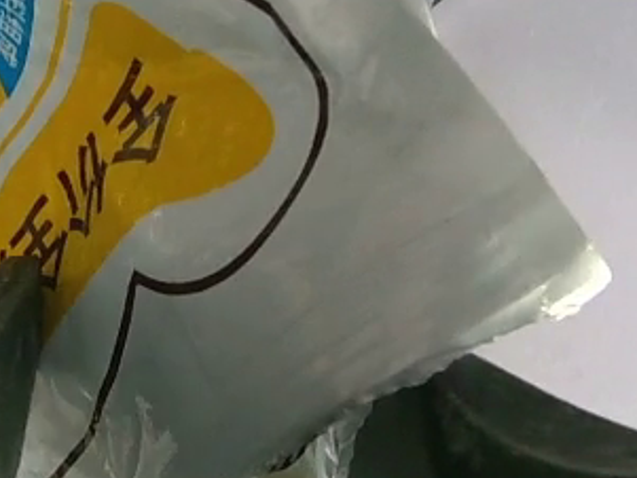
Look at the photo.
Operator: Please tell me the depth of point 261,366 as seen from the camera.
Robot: It's 11.0cm away.
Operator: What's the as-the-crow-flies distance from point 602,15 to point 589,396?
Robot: They're about 30.8cm apart.
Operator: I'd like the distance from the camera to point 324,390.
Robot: It's about 10.5cm away.
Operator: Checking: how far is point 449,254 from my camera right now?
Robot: It's 9.7cm away.
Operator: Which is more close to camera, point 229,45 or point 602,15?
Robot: It's point 229,45.
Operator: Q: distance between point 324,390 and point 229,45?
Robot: Around 4.7cm, point to point.
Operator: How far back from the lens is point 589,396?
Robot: 70.8cm, roughly.
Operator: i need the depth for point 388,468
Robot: 10.3cm.
